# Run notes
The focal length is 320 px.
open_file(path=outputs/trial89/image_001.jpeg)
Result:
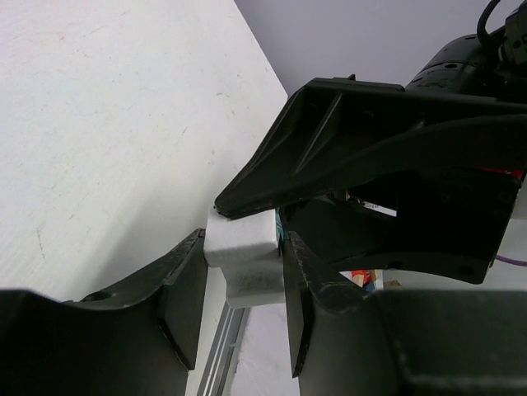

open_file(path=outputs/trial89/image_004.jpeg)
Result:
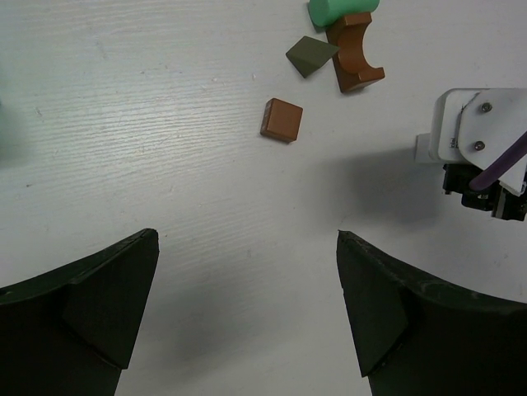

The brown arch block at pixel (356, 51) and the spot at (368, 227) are 0.168 m apart.
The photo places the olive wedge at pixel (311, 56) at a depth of 0.278 m.
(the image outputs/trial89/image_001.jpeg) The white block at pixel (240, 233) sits 0.133 m from the camera.
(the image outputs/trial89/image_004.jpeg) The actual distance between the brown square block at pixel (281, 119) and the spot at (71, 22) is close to 0.173 m.
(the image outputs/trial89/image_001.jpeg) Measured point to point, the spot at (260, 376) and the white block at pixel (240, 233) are 0.330 m apart.
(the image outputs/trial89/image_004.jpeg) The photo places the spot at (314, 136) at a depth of 0.300 m.
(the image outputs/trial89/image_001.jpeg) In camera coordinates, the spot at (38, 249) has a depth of 0.229 m.
